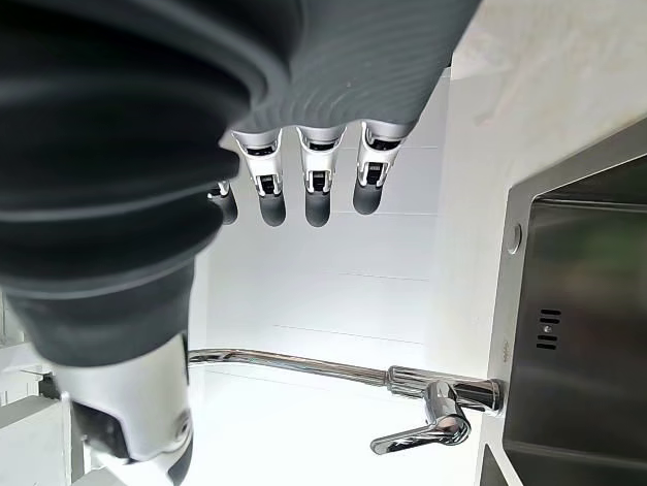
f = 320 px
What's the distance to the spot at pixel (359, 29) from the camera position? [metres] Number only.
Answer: 0.067
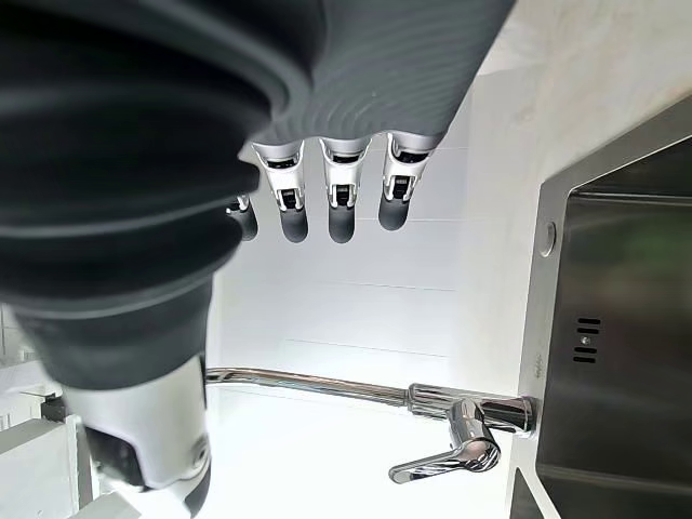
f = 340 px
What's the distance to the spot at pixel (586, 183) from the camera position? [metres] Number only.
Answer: 0.320
